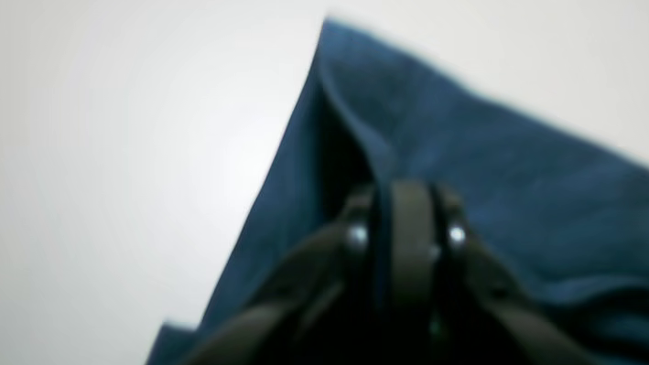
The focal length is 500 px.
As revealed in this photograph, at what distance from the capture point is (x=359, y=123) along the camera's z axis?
171 millimetres

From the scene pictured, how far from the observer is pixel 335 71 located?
0.619 feet

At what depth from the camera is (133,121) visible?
17.8 centimetres

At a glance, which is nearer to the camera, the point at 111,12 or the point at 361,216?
the point at 361,216

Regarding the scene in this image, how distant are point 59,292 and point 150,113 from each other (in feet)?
0.21

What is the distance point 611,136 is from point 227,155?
150mm

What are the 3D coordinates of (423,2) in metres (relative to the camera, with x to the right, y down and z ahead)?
(0.042, -0.074, 0.214)

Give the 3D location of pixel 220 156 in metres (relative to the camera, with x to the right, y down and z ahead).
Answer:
(-0.034, -0.008, 0.174)

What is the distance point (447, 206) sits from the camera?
0.354 ft

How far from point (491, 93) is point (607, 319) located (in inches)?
3.77

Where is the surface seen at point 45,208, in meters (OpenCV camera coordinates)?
(-0.083, 0.009, 0.162)

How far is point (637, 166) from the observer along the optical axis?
6.90 inches

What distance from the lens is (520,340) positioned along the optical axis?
68mm

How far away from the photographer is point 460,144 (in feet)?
0.58

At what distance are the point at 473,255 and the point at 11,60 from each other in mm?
168

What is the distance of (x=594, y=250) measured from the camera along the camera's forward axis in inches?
6.32

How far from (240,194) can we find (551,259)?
107 mm

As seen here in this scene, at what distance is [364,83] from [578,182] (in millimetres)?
86

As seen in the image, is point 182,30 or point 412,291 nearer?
point 412,291

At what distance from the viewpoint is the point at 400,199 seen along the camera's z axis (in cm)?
11.2

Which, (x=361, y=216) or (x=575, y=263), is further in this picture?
(x=575, y=263)
